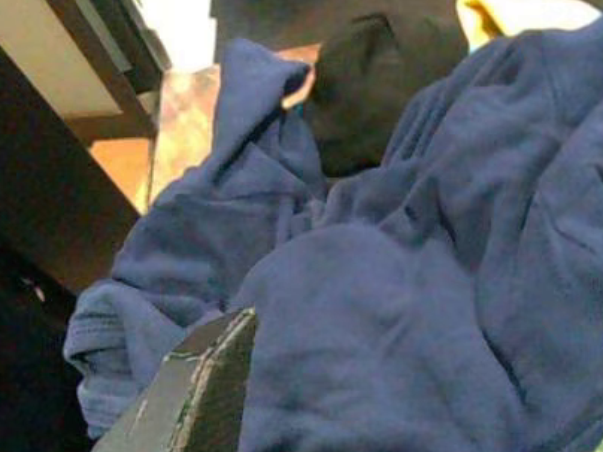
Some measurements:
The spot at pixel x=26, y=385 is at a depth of 24.9 cm.
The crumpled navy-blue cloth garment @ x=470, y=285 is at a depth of 24.2 cm.
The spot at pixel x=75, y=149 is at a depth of 35.6 cm.
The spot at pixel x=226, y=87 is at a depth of 30.5 cm.
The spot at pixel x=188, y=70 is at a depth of 115.7 cm.
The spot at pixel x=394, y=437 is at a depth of 21.3 cm.
